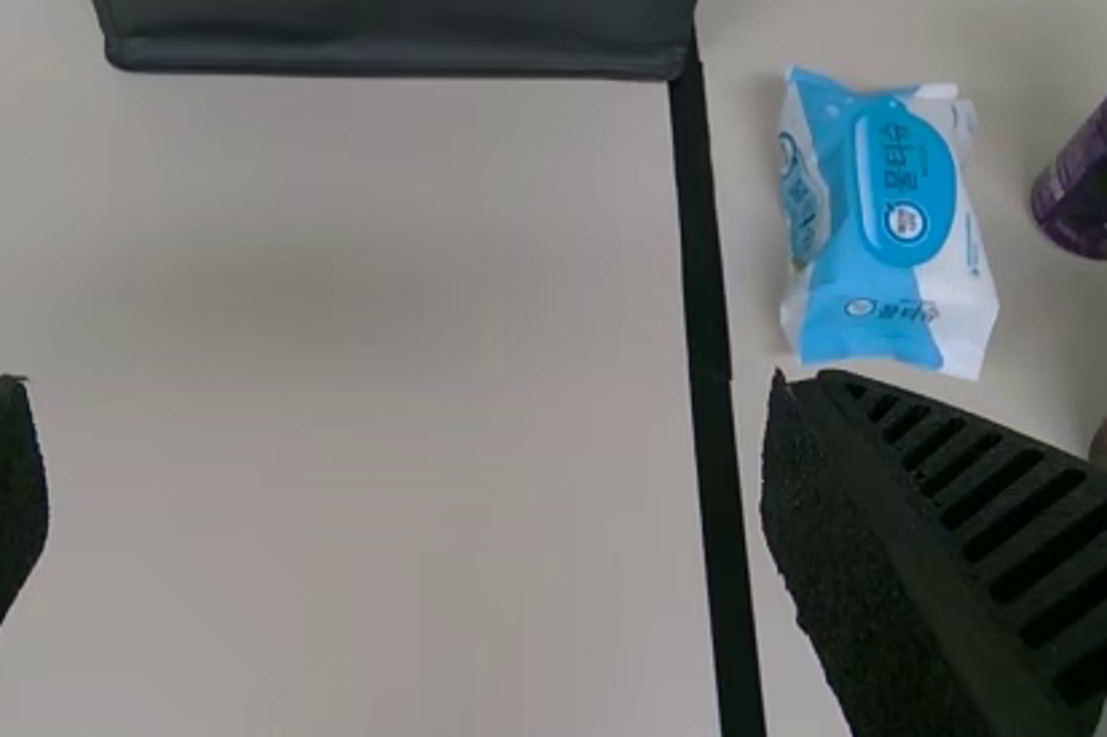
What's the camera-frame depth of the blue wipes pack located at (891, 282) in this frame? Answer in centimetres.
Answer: 43.9 cm.
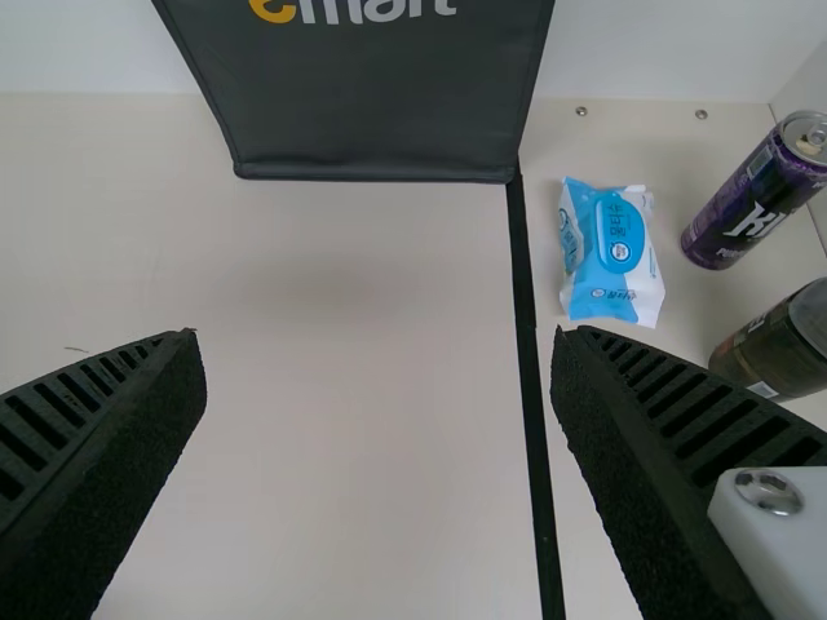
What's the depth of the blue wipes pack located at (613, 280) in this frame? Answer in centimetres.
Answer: 43.9 cm.
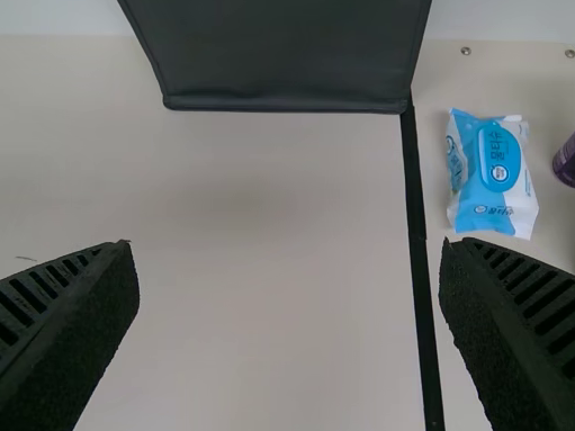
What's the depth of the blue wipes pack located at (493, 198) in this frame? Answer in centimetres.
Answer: 43.9 cm.
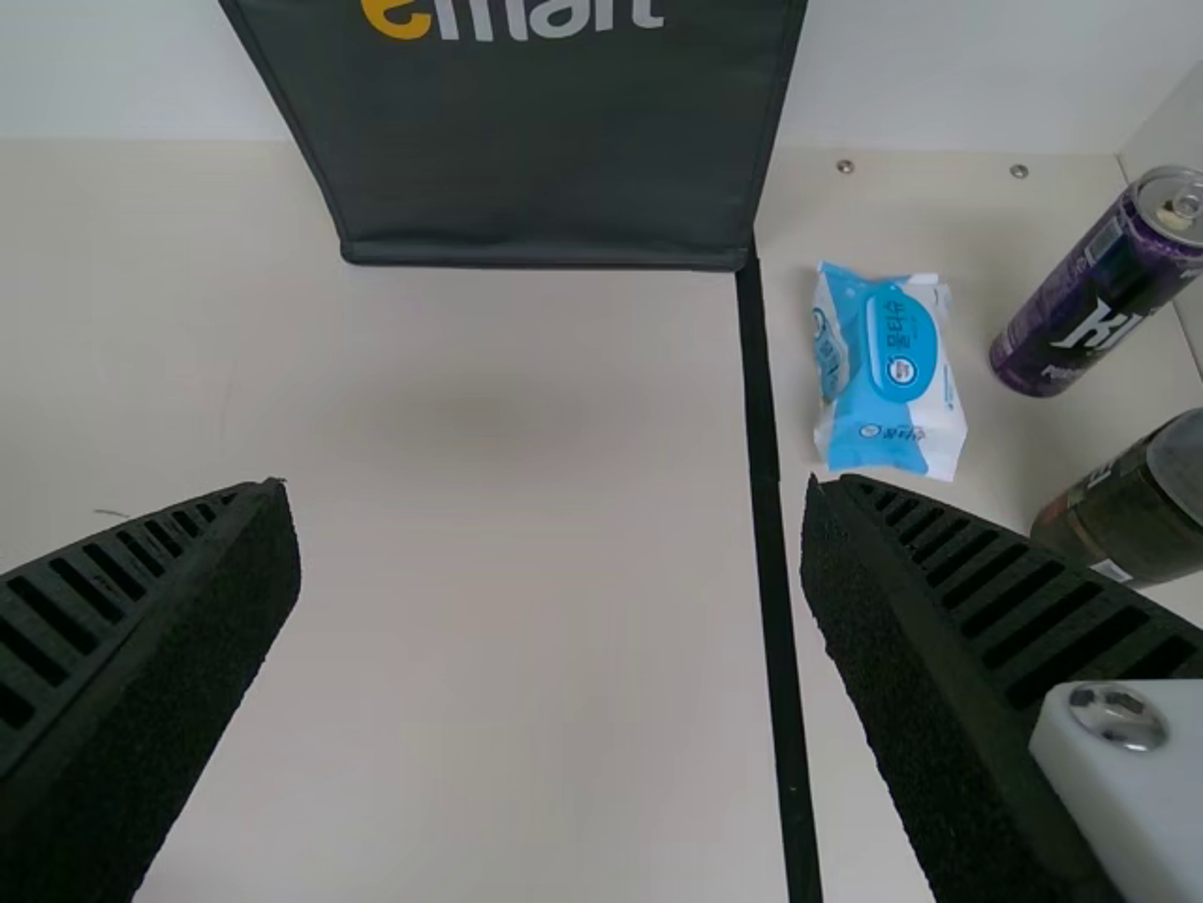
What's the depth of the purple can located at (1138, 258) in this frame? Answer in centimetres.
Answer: 38.5 cm.
